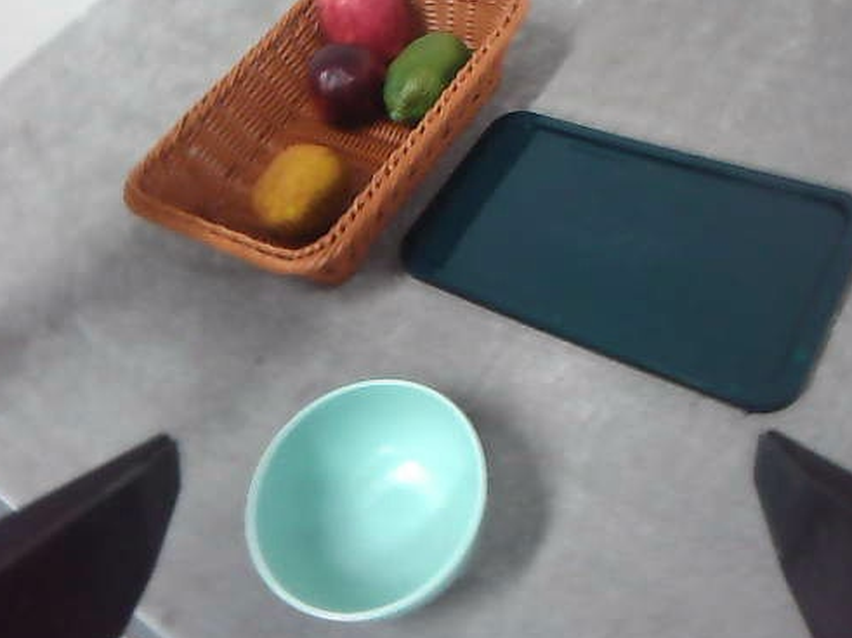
Input: How far into the scene is the green fruit at 424,73, counting from the camera?
Output: About 55.5 cm.
Input: How wide is the brownish-orange fruit, so I know how far to open the claw?
Output: Best guess: 5.0 cm.
Input: Determine whether the empty teal bowl or the dark purple fruit at 344,80 is closer to the camera.
Output: The empty teal bowl, I think.
Input: Give me a length estimate for the dark teal rectangular plate.
Output: It's 26.8 cm long.
